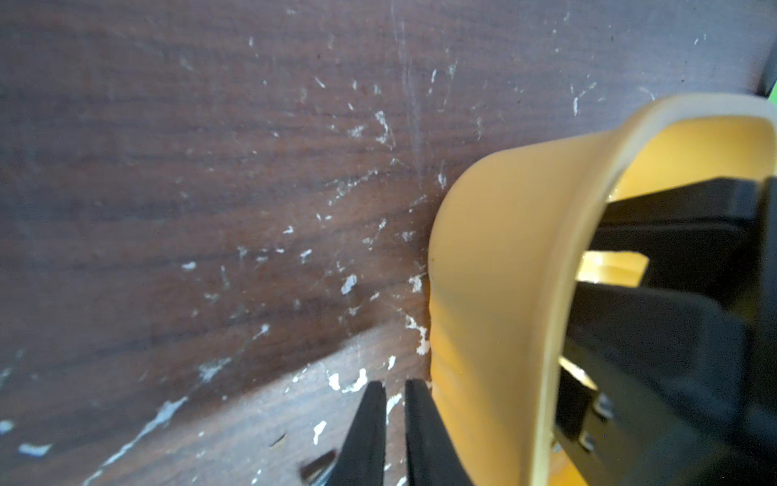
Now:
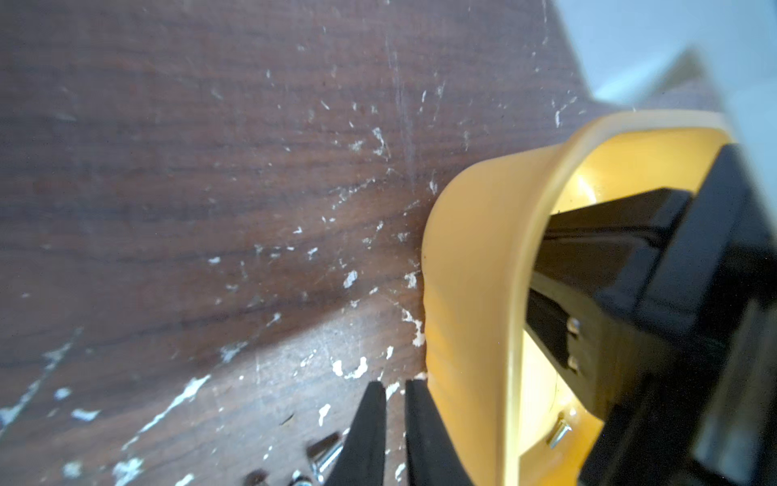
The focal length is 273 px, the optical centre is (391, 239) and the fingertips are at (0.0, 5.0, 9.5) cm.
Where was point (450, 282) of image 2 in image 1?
[465, 291]
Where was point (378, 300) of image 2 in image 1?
[380, 307]
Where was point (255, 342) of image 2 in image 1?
[239, 358]
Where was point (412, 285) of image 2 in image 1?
[417, 289]
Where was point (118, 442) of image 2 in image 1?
[77, 478]
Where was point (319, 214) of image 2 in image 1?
[313, 211]
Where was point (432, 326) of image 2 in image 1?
[438, 333]
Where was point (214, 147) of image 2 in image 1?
[185, 130]
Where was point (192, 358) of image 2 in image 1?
[165, 379]
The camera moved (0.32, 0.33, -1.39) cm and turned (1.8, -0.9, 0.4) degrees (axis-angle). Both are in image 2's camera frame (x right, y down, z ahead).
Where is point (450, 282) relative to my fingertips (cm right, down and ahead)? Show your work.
Match in image 1: (465, 291)
Lens distortion: small
With the camera's turn undone = (465, 291) rotated by (-1.8, 0.9, -0.4) degrees = (471, 300)
Shift in x = 471 - 450 = 21 px
Pixels from centre = 471 - 391 = 80 px
Depth = (focal length * move right - pixels from centre * move ahead) / shift = (273 * 0.32 - 80 * (-1.39)) / 21 = (87.36 - (-111.2)) / 21 = 198.56 / 21 = 9.5 cm
Right of the camera = (x - centre x) * depth / focal length = (450 - 391) * 9.5 / 273 = 2.1 cm
Down from the camera = (y - centre y) * depth / focal length = (282 - 239) * 9.5 / 273 = 1.5 cm
From the fingertips = (right, down, depth) - fingertips = (2.1, 1.5, 9.5) - (0.0, 5.0, 9.5) = (2.1, -3.5, 0.0) cm
Between the fingers? no
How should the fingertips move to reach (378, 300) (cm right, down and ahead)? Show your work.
Match in image 1: (380, 307)
Lens distortion: small
With the camera's turn undone = (380, 307) rotated by (-1.8, 0.9, -0.4) degrees = (385, 316)
Shift in y = 316 - 300 = 16 px
Pixels from centre = 316 - 239 = 77 px
Depth = (focal length * move down - pixels from centre * move ahead) / shift = (273 * 0.33 - 77 * (-1.39)) / 16 = (90.09 - (-107.03)) / 16 = 197.12 / 16 = 12.3 cm
Right of the camera: about -0.5 cm
Down from the camera: about 2.6 cm
From the fingertips = (right, down, depth) - fingertips = (-0.5, 2.6, 12.3) - (0.0, 5.0, 9.5) = (-0.5, -2.4, 2.8) cm
Between the fingers? no
